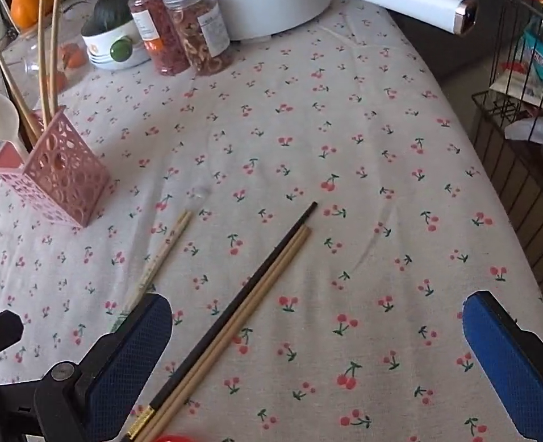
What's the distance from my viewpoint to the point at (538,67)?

The point at (538,67) sits about 26.8 cm away.

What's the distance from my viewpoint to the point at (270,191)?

The point at (270,191) sits about 29.1 cm away.

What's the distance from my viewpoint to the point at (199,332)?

The point at (199,332) sits about 24.0 cm away.

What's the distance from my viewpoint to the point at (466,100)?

The point at (466,100) sits about 67.9 cm away.

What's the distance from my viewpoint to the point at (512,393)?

The point at (512,393) sits about 6.5 cm away.

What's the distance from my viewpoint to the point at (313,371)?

The point at (313,371) sits about 20.7 cm away.

